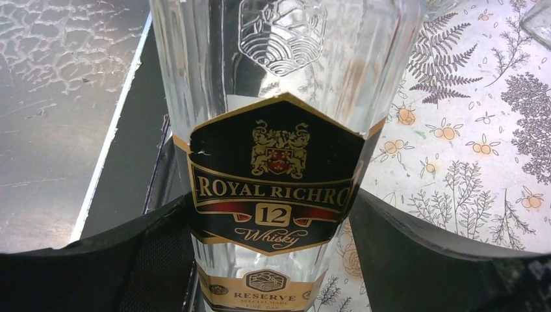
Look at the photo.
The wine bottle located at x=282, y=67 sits 9.0 centimeters from the gripper's fingertips.
